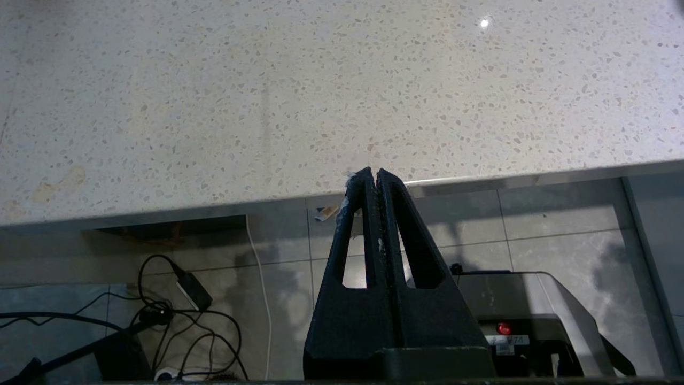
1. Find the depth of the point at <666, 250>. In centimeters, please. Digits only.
93.5
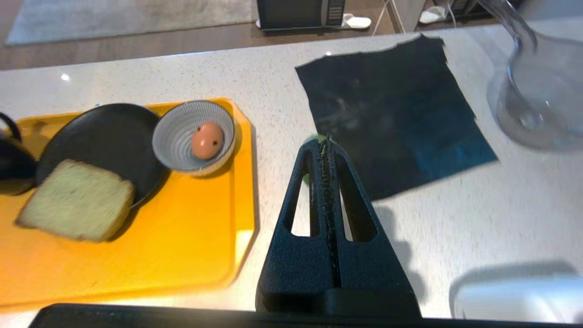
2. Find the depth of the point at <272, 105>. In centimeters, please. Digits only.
48.6
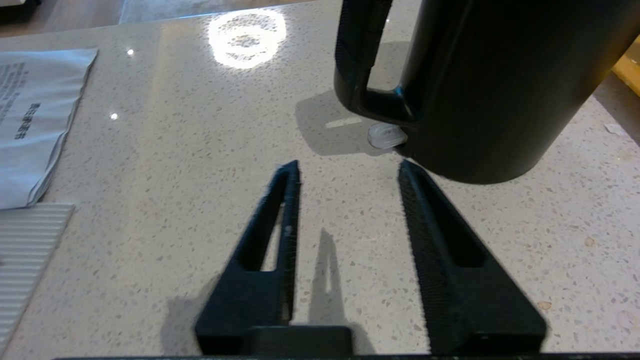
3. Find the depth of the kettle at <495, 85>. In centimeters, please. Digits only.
18.8
